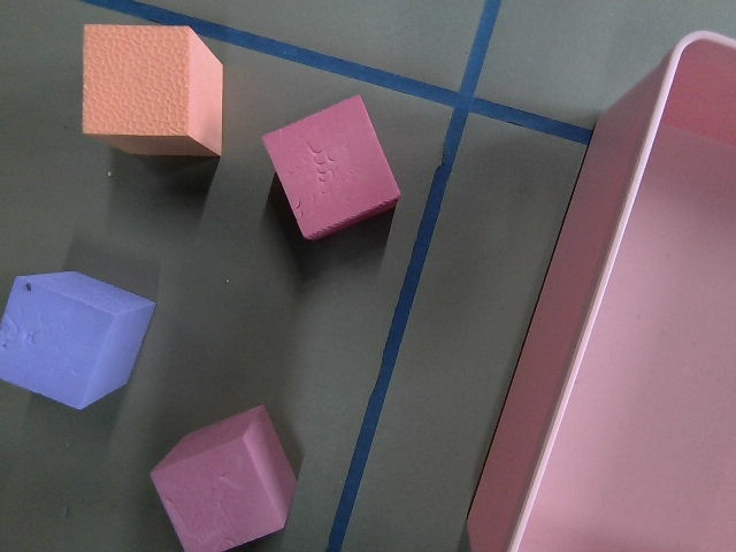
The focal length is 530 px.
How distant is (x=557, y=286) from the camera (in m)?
0.324

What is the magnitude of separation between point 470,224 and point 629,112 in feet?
0.375

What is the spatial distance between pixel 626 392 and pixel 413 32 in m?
0.280

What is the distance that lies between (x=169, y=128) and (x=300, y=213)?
0.086 m

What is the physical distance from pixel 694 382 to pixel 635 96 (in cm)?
19.9

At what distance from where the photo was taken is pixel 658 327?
1.172 ft

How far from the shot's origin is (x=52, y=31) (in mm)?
352

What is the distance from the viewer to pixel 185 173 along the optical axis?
355mm

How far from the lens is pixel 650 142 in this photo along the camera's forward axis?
0.822 feet

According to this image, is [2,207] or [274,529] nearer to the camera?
[274,529]

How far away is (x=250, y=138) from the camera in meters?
0.354

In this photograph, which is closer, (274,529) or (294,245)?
(274,529)

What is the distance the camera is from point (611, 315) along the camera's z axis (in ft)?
1.172

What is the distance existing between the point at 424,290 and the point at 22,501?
1.035ft

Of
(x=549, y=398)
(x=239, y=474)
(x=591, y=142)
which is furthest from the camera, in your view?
(x=591, y=142)

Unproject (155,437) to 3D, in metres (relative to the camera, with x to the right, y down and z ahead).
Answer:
(-0.147, 0.112, 0.365)

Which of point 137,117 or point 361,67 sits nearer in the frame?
point 137,117

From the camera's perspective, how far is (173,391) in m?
0.363

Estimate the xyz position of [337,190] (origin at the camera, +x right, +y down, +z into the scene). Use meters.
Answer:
(-0.018, -0.047, 0.298)

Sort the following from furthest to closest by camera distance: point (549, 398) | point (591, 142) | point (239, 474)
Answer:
point (591, 142) > point (239, 474) > point (549, 398)

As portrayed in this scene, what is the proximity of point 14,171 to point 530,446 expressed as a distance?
1.211 ft

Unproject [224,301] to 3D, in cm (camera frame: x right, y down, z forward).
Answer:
(-9.8, 1.9, 36.0)

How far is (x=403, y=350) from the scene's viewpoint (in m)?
0.361
